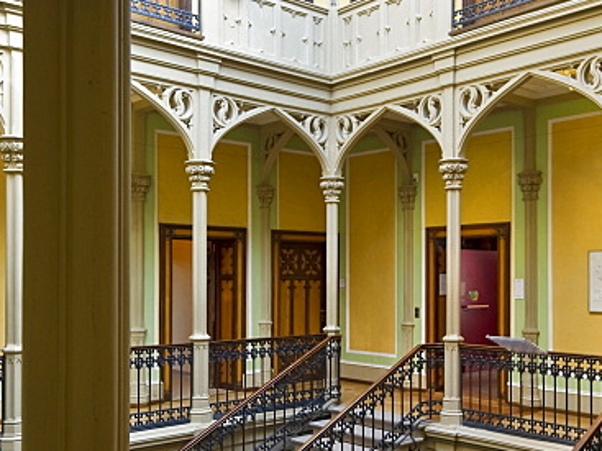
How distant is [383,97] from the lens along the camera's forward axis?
10.5 m

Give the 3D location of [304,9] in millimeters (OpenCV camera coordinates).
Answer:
(67, -2907, 11069)

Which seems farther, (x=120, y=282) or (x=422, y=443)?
(x=422, y=443)

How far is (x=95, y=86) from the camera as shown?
1761mm

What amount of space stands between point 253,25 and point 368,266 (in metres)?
4.80

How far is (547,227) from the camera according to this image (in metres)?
10.8

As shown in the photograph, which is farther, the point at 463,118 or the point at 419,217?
the point at 419,217

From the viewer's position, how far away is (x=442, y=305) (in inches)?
498

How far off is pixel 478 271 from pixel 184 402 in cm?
467

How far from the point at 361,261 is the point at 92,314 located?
39.7 feet

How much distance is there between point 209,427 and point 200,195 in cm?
272

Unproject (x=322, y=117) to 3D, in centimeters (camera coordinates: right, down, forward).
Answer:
(31, -148, 1121)

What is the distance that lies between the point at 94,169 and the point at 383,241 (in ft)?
38.6

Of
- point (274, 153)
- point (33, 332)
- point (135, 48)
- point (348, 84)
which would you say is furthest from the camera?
point (274, 153)

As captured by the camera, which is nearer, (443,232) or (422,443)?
(422,443)

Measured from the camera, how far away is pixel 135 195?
457 inches

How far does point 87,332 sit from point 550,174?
9962mm

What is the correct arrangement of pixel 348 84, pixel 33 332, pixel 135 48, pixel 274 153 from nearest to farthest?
pixel 33 332 < pixel 135 48 < pixel 348 84 < pixel 274 153

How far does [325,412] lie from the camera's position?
1025cm

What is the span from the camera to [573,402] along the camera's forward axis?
10080 mm

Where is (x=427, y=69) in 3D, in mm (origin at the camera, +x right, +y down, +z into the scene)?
(1551, -1886, 9891)

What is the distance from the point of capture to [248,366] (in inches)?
479

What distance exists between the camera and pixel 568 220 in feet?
34.7
